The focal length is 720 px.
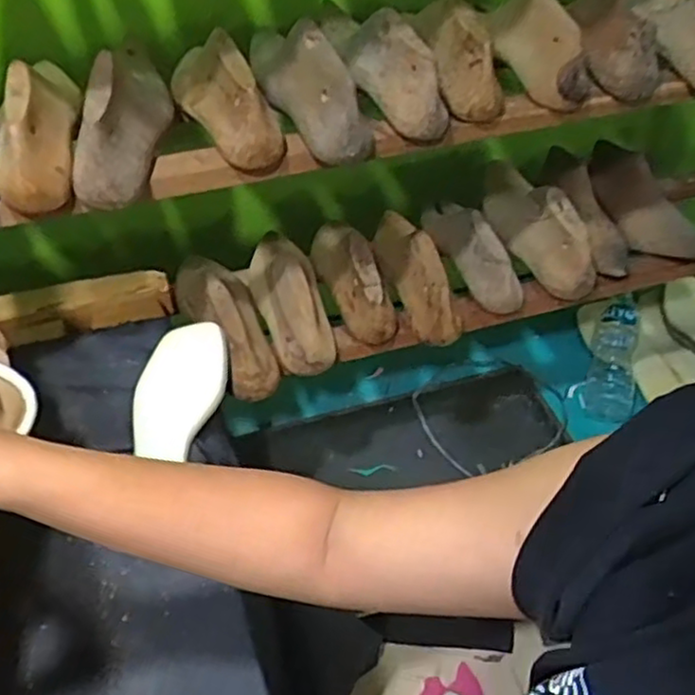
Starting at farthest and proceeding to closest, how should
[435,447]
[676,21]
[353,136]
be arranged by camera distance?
[435,447], [676,21], [353,136]

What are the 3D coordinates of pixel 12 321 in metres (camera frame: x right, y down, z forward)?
(-0.369, -0.029, 0.795)

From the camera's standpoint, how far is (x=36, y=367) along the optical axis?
735 mm

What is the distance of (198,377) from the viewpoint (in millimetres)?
690

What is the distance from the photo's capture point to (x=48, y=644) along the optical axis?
53.0cm

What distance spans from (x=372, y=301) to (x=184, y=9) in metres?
0.421

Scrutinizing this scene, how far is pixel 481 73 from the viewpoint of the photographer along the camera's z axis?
0.628 meters

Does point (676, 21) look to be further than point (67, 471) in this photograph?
Yes

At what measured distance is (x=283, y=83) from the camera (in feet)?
2.113

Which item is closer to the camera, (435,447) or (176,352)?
(176,352)

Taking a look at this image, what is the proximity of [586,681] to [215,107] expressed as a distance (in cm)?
52.0

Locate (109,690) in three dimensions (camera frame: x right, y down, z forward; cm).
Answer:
(-16.7, 24.1, 50.6)

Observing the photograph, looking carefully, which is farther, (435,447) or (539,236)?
(435,447)

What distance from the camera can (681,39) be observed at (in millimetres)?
675

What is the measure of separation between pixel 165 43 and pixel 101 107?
402 mm

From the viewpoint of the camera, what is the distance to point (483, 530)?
0.337 metres

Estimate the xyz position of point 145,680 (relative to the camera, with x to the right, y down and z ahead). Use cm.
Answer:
(-14.3, 23.5, 50.9)

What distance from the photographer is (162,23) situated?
2.827ft

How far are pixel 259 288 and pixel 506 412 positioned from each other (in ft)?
1.306

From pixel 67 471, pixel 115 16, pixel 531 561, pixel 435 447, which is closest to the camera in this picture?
pixel 531 561

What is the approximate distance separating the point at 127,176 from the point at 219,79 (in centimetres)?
12.2

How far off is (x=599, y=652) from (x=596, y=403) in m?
0.758

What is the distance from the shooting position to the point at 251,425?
1.018m
